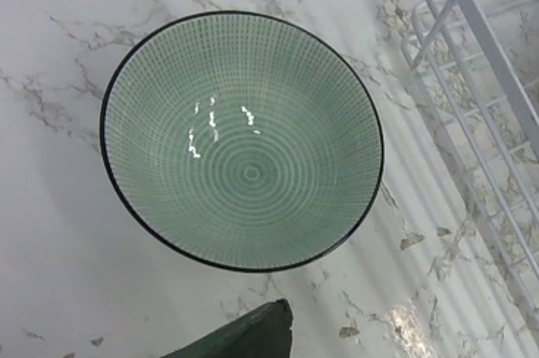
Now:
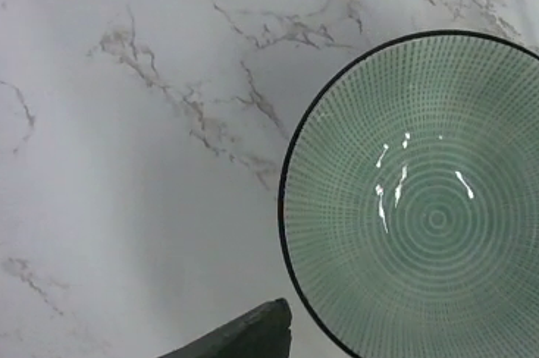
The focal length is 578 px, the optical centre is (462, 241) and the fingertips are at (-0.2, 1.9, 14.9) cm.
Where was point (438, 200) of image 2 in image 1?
[250, 158]
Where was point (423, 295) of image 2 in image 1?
[243, 229]
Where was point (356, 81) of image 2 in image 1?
[158, 49]
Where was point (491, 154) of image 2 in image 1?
[289, 119]
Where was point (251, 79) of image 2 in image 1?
[85, 73]
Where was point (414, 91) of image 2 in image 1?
[216, 66]
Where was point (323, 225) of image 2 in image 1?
[148, 172]
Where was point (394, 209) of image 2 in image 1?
[212, 164]
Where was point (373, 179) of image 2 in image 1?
[188, 137]
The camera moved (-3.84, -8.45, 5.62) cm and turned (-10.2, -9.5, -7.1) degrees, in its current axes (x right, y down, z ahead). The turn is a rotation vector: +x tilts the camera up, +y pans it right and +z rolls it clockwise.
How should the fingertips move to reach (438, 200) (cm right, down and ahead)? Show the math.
Same point in image 1: (250, 158)
Lens distortion: small
Without the rotation = (250, 158) rotated by (10.2, 9.5, 7.1) degrees = (364, 35)
Parallax in y = 35 - 200 = -165 px
Pixels from centre = 35 - 241 = -206 px
Depth = (focal length × move down - pixels from centre × move ahead) / parallax = (578 × (-8.45) - (-206) × 5.62) / (-165) = (-4884.1 - (-1157.72)) / (-165) = -3726.38 / (-165) = 22.6 cm
Right of the camera = (x - centre x) × depth / focal length = (438 - 462) × 22.6 / 578 = -0.9 cm
Down from the camera = (y - centre y) × depth / focal length = (200 - 241) × 22.6 / 578 = -1.6 cm
From the fingertips = (right, down, depth) - fingertips = (-0.9, -1.6, 22.6) - (-0.2, 1.9, 14.9) = (-0.7, -3.5, 7.7) cm
Between the fingers? no
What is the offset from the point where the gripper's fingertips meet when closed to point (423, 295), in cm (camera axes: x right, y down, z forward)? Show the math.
Same point in image 1: (243, 229)
Lens distortion: small
Without the rotation = (243, 229) rotated by (10.2, 9.5, 7.1) degrees = (353, 107)
Parallax in y = 107 - 295 = -188 px
Pixels from centre = 107 - 241 = -134 px
Depth = (focal length × move down - pixels from centre × move ahead) / parallax = (578 × (-8.45) - (-134) × 5.62) / (-188) = (-4884.1 - (-753.08)) / (-188) = -4131.02 / (-188) = 22.0 cm
Right of the camera = (x - centre x) × depth / focal length = (423 - 462) × 22.0 / 578 = -1.5 cm
Down from the camera = (y - centre y) × depth / focal length = (295 - 241) × 22.0 / 578 = 2.1 cm
From the fingertips = (right, down, depth) - fingertips = (-1.5, 2.1, 22.0) - (-0.2, 1.9, 14.9) = (-1.3, 0.2, 7.1) cm
Between the fingers? no
